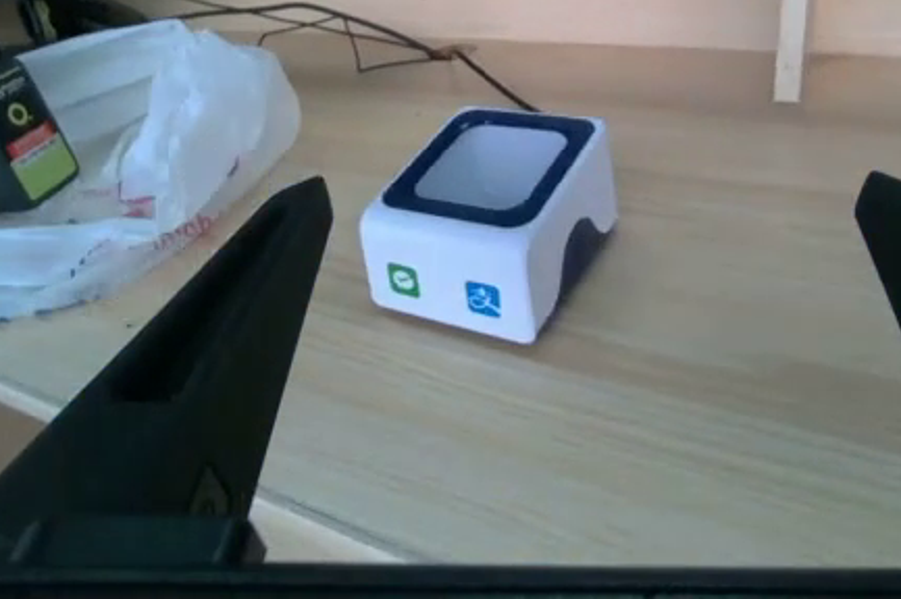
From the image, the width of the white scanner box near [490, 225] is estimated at 10 cm.
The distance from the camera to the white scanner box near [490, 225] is 28 cm.
